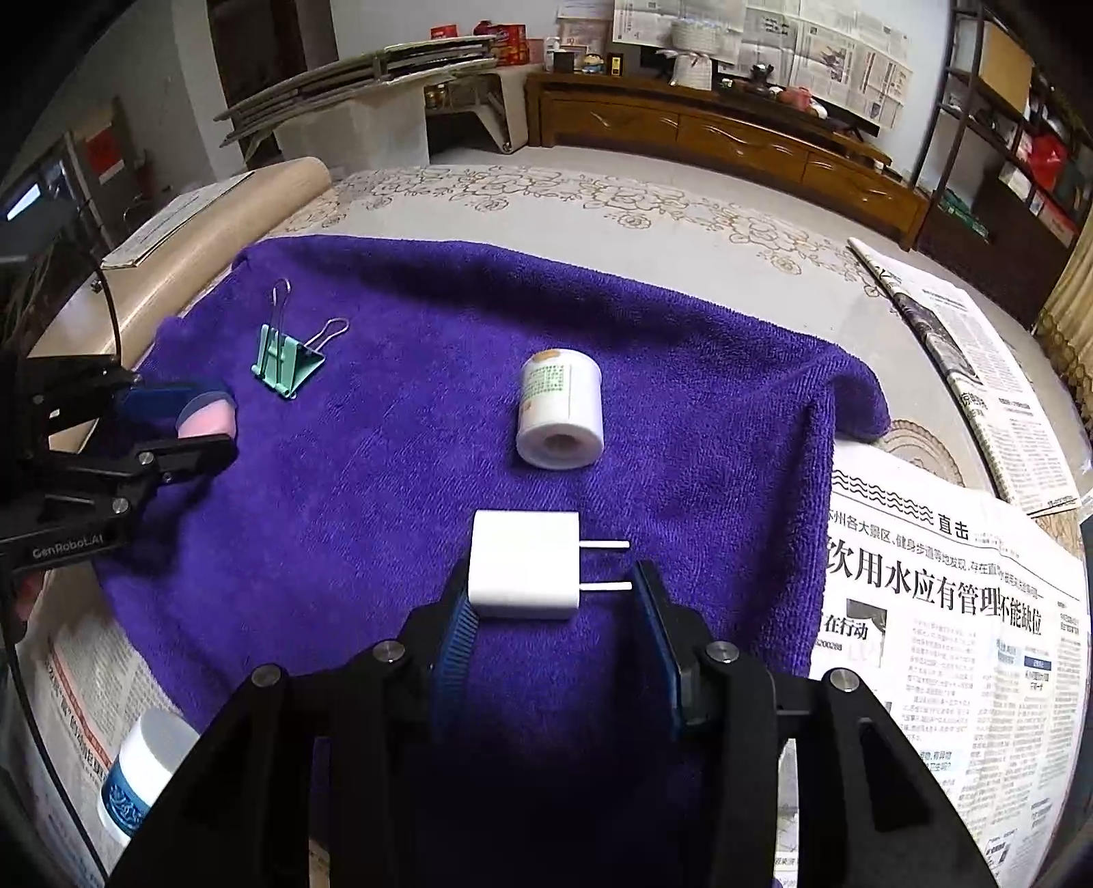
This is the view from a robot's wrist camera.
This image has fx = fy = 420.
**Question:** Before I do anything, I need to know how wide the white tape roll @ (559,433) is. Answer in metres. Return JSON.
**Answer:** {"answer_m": 0.026}

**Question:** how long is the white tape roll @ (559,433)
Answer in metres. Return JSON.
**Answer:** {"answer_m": 0.040}

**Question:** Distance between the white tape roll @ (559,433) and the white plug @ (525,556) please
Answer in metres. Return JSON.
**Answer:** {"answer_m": 0.042}

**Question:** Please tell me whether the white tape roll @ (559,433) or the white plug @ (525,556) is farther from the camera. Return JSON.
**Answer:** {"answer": "white tape roll"}

